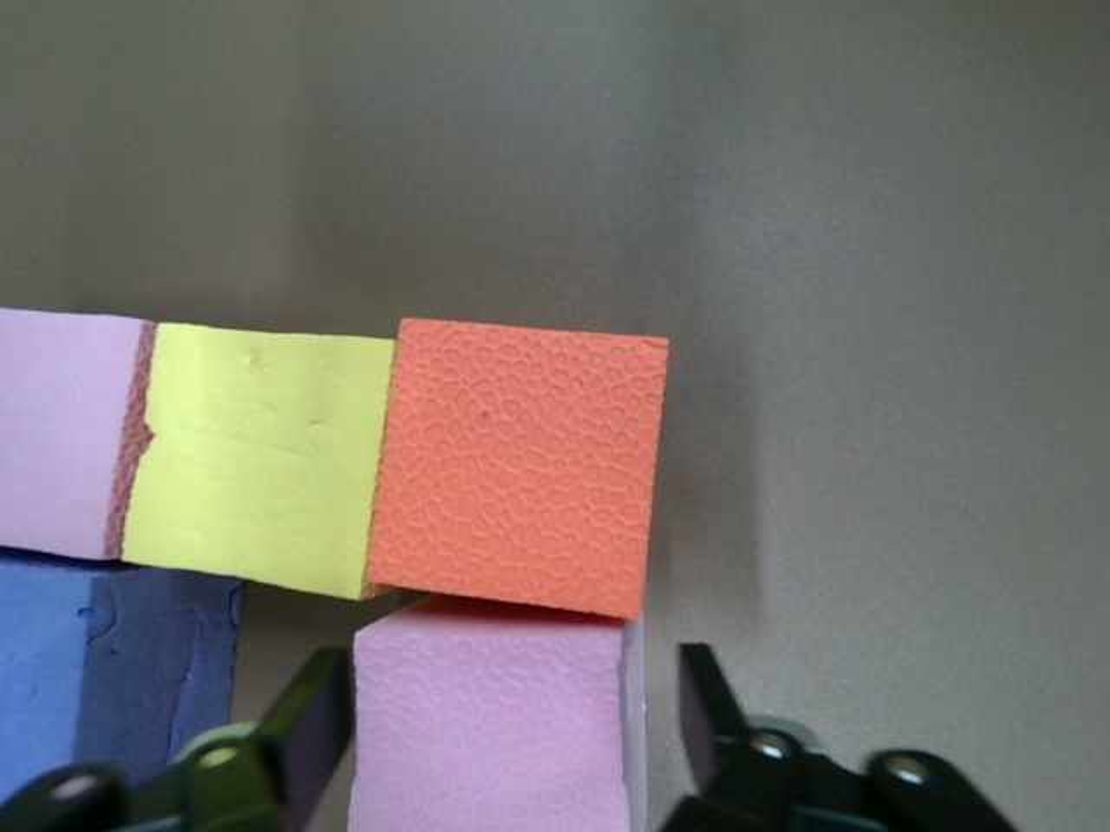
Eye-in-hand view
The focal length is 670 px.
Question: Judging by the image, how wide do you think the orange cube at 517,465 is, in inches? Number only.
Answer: 2.4

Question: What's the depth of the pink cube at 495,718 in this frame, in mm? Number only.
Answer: 129

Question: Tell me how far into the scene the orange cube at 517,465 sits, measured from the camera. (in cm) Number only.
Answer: 14.4

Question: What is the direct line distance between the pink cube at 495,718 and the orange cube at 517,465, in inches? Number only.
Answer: 2.0

